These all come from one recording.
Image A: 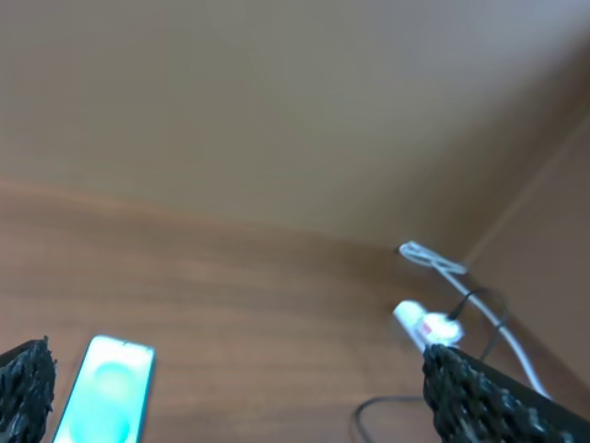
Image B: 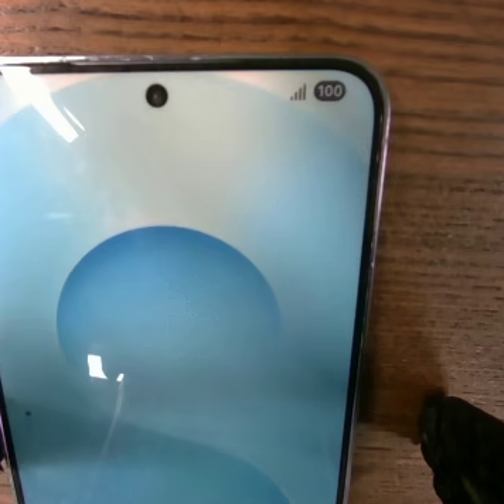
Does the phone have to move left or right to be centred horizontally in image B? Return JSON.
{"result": "right"}
